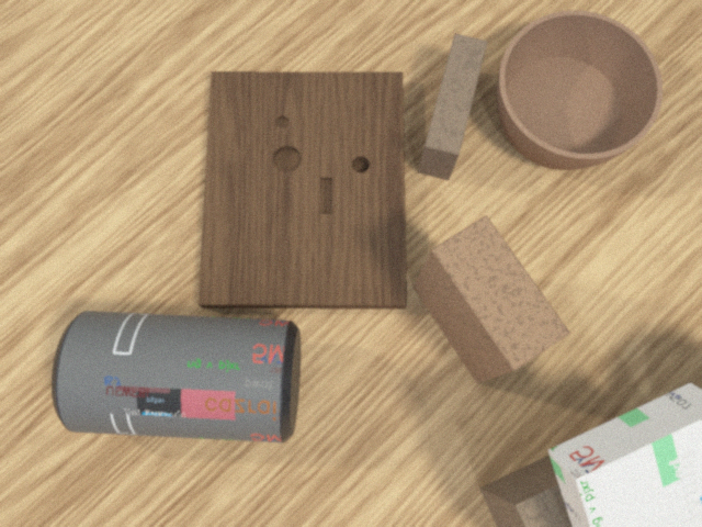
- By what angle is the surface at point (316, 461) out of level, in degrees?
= 0
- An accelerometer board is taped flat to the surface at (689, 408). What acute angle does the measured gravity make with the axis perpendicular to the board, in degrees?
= 60
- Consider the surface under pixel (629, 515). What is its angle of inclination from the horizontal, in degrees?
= 30
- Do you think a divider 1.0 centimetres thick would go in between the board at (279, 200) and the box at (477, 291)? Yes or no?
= no
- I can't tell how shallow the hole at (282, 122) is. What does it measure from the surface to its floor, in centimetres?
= 0.3
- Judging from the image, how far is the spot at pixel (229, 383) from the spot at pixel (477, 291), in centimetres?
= 13.1
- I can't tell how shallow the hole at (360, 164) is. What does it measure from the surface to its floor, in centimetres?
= 0.9
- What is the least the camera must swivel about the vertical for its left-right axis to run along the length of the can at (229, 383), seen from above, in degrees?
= 3
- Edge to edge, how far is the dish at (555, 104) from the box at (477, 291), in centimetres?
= 7.4
